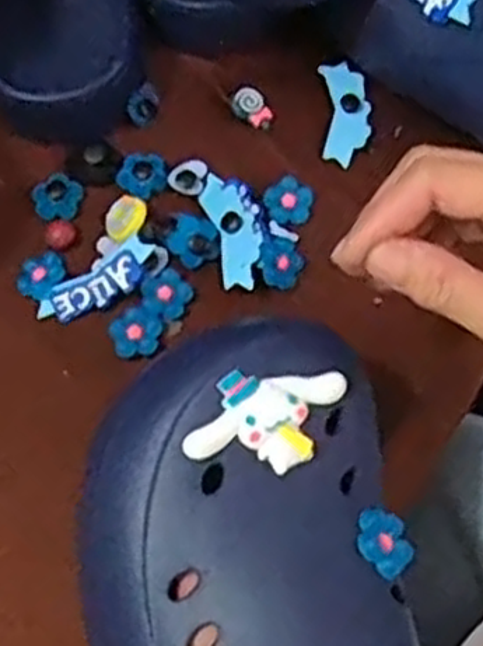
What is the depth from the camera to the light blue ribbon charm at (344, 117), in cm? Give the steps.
Edges: (342, 61), (347, 169)
Real size across the line of sight: about 5.7 cm
Size in the image = sqrt((347 - 342)^2 + (169 - 61)^2) = 108 px
Focal length: about 930 px
Distance = focal length * real size / size in the image = 930 * 5.7 / 108 = 49.1 cm
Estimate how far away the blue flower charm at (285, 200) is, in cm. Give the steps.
Edges: (262, 199), (314, 199)
Real size across the line of sight: about 2.6 cm
Size in the image = 314 - 262 = 52 px
Distance = focal length * real size / size in the image = 930 * 2.6 / 52 = 46.5 cm
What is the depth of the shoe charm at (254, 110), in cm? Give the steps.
Edges: (234, 91), (270, 127)
Real size across the line of sight: about 2.6 cm
Size in the image = sqrt((270 - 234)^2 + (127 - 91)^2) = 51 px
Distance = focal length * real size / size in the image = 930 * 2.6 / 51 = 47.4 cm
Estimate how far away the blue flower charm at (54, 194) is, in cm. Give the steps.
Edges: (30, 194), (84, 194)
Real size across the line of sight: about 2.7 cm
Size in the image = 84 - 30 = 54 px
Distance = focal length * real size / size in the image = 930 * 2.7 / 54 = 46.5 cm
